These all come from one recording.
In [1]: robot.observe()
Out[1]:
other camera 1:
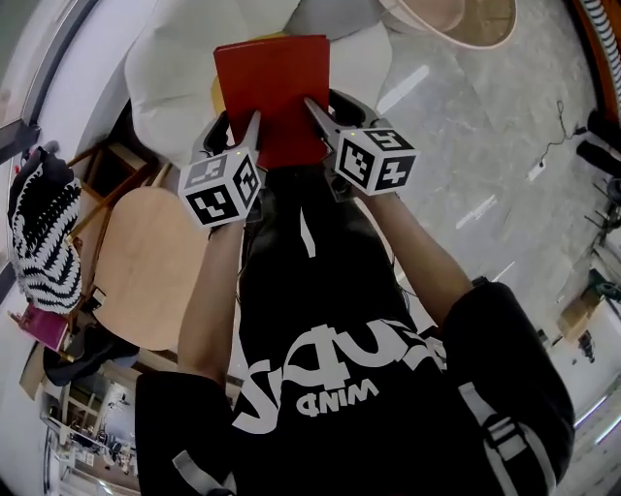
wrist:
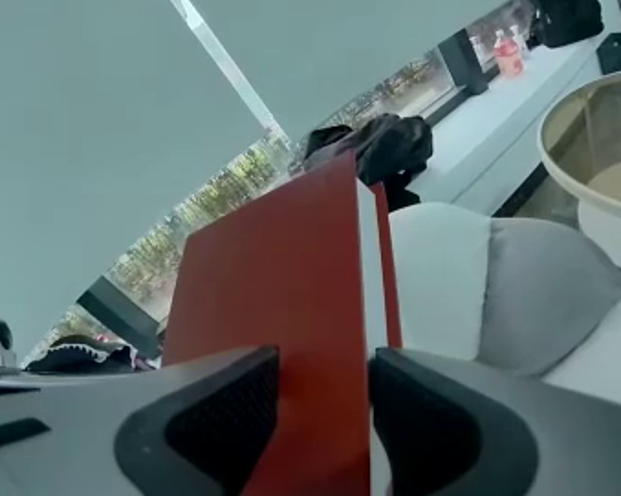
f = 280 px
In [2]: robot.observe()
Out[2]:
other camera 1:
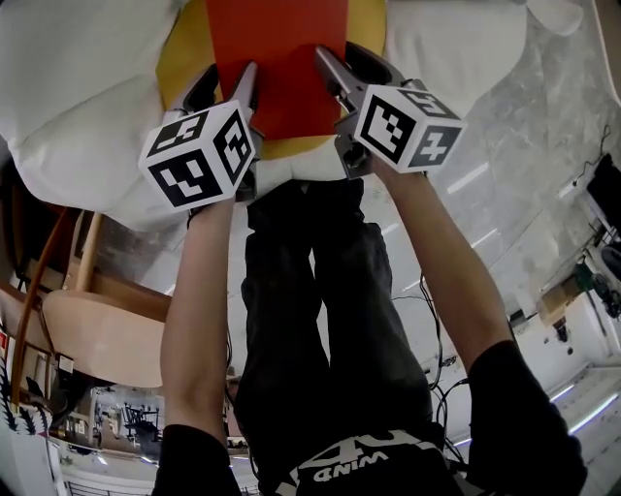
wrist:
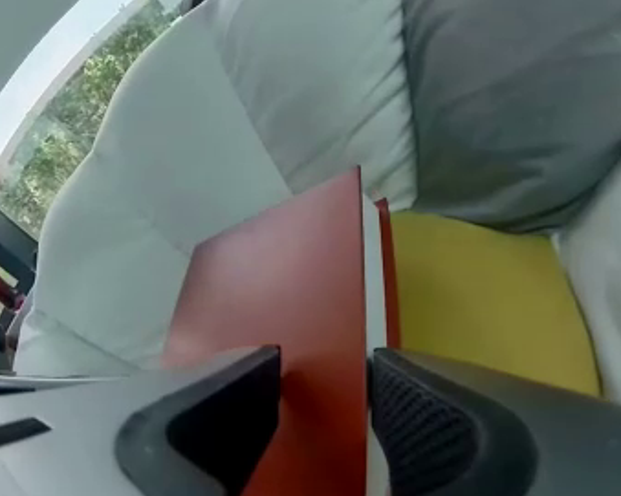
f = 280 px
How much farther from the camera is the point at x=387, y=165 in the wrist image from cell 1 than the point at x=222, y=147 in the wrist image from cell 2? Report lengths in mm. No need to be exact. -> 415 mm.
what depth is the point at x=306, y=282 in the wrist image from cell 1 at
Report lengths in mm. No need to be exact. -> 127 mm.
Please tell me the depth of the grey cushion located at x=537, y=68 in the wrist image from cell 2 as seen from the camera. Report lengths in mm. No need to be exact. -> 113 mm.
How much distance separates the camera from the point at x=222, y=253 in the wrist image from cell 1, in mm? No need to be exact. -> 164 mm.
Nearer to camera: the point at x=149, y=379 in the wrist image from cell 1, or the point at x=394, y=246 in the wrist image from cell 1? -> The point at x=149, y=379 in the wrist image from cell 1.
